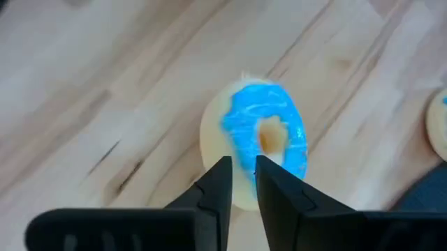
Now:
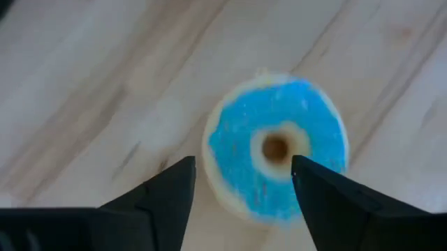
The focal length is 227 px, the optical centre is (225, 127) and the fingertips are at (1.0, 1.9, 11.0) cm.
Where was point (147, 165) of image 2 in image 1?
[121, 166]
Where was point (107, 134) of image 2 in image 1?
[85, 134]
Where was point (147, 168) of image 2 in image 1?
[121, 168]
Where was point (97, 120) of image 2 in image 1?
[76, 121]
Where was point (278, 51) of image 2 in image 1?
[247, 66]
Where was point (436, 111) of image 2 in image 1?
[367, 125]
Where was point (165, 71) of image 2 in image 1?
[148, 76]
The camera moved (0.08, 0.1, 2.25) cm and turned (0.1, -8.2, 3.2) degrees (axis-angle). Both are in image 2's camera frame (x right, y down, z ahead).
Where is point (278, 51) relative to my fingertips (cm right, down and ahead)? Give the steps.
In image 1: (247, 66)
Lens distortion: small
With the camera's turn undone = (247, 66) rotated by (-0.1, 8.2, -3.2) degrees = (277, 63)
Parallax in y = 63 - 51 = 12 px
Pixels from centre = 63 - 127 = -64 px
Depth = (focal length * move down - pixels from centre * move ahead) / parallax = (227 * 0.1 - (-64) * 2.25) / 12 = (22.7 - (-144)) / 12 = 166.7 / 12 = 13.9 cm
Right of the camera = (x - centre x) * depth / focal length = (278 - 225) * 13.9 / 227 = 3.2 cm
Down from the camera = (y - centre y) * depth / focal length = (51 - 127) * 13.9 / 227 = -4.7 cm
Offset = (right, down, depth) - fingertips = (3.2, -4.7, 13.9) - (1.0, 1.9, 11.0) = (2.2, -6.6, 2.9) cm
Between the fingers? no
